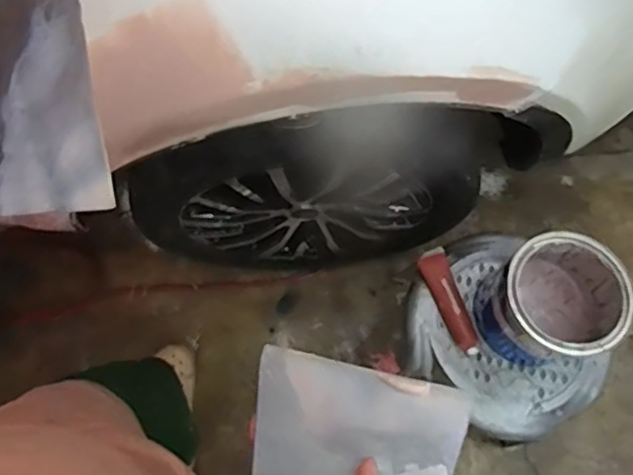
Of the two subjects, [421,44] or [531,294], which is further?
[531,294]

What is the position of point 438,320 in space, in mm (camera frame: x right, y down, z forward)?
(200, 134, 1063)

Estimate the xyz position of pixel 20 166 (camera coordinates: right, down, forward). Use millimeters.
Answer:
(-174, -42, 344)

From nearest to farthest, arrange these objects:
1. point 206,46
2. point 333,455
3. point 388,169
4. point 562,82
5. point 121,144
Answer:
point 333,455 < point 206,46 < point 121,144 < point 562,82 < point 388,169

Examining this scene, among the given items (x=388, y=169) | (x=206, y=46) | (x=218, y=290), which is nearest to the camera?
(x=206, y=46)

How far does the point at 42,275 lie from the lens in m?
1.481

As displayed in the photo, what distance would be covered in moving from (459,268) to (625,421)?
0.599 metres

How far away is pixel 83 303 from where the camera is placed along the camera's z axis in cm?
151.1

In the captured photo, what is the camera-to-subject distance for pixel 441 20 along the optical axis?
772mm

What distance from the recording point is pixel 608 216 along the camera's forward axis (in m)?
1.550

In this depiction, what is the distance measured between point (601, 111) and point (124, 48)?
0.759 m

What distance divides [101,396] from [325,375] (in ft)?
1.181

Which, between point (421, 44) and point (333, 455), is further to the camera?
point (421, 44)

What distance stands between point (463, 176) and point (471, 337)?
0.930 feet

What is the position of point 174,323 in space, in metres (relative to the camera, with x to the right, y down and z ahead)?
(-0.359, 0.210, 1.548)

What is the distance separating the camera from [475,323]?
3.490 ft

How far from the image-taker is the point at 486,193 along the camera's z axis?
1555 millimetres

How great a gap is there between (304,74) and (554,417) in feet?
2.325

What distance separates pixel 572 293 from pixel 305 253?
1.906ft

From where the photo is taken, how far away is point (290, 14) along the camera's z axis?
2.365ft

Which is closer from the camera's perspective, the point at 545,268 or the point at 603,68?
the point at 603,68

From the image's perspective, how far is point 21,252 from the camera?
4.770ft

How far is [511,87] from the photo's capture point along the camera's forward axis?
2.523 feet
